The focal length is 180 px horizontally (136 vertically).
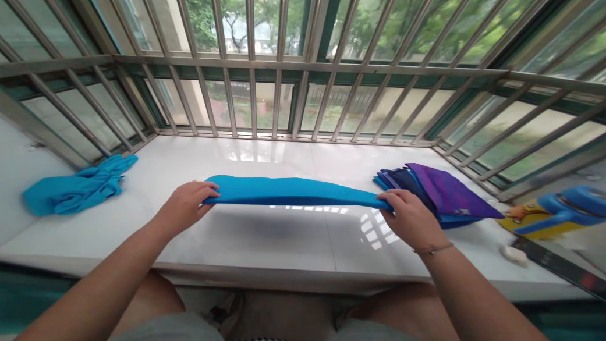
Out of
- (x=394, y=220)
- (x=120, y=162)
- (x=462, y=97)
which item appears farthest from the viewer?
(x=462, y=97)

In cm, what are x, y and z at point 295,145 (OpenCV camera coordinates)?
(-5.0, -18.4, 98.6)

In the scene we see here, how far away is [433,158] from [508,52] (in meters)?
0.558

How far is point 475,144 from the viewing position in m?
0.914

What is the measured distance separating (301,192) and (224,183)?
0.679ft

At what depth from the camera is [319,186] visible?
506 millimetres

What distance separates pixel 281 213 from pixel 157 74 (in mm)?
870

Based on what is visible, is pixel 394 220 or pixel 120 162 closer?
pixel 394 220

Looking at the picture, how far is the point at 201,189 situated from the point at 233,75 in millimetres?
609

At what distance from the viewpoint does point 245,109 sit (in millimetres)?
5117

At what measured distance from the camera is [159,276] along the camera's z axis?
488 millimetres

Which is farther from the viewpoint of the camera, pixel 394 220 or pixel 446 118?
pixel 446 118

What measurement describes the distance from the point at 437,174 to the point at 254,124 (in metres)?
0.744

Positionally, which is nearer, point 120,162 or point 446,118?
point 120,162

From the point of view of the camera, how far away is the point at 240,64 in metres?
0.558

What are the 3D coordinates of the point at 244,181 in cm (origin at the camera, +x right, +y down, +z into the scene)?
(-16.8, 4.0, 49.2)

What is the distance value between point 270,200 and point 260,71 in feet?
2.109

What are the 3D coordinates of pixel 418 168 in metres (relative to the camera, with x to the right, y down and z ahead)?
(0.376, -0.012, 0.684)

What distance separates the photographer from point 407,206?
1.394 feet

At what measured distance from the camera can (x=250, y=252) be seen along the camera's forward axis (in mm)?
470

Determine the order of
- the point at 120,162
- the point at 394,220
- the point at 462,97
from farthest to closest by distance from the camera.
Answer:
the point at 462,97, the point at 120,162, the point at 394,220

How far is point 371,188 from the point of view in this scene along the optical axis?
105.1 cm

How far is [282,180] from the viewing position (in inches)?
20.58
